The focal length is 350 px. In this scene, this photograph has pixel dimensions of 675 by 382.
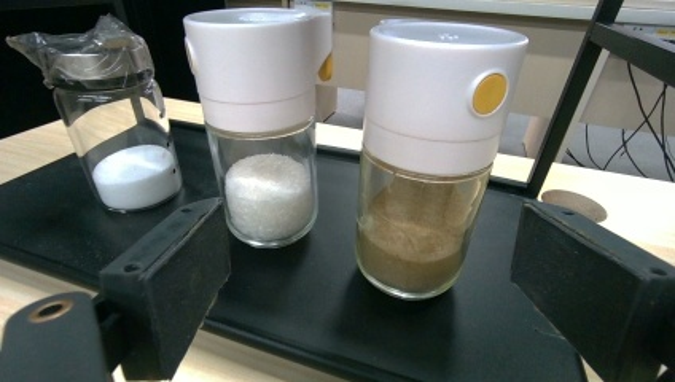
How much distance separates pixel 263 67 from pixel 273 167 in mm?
51

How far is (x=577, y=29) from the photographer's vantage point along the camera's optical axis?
3.921 feet

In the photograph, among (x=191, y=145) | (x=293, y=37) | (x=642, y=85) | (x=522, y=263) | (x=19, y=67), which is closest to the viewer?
(x=522, y=263)

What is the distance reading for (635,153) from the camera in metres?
1.703

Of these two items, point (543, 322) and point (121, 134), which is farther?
point (121, 134)

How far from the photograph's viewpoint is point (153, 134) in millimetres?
229

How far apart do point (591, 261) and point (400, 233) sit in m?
0.089

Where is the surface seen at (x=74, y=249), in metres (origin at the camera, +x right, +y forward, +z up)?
(-0.162, 0.212, -0.036)

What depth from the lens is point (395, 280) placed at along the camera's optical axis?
0.174m

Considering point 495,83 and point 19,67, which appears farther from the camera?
point 19,67

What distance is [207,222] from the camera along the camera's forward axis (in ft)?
0.235

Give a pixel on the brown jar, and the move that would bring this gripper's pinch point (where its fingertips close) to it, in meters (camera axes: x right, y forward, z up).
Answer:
(422, 180), offset (0.026, 0.029, 0.011)

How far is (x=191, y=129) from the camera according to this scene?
36.1 centimetres

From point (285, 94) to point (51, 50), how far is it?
0.462 feet

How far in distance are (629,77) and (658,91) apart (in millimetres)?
104

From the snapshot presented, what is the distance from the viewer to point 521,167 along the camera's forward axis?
34.9cm

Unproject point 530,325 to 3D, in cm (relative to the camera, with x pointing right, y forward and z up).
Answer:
(10.0, 17.7, -6.9)

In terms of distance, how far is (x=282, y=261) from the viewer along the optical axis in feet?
0.689
